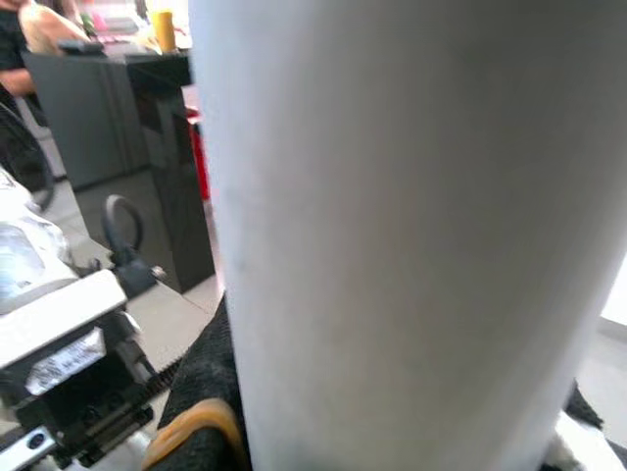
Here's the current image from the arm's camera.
The surface at column 553, row 452 has a depth from the camera of 6.0 centimeters.
In camera coordinates, the surface at column 469, row 293 has a depth of 4.4 centimeters.
In this image, the depth of the surface at column 458, row 274 is roughly 4.3 centimeters.
The actual distance between the surface at column 451, row 303 and the surface at column 561, row 356 is close to 2.0 centimeters.
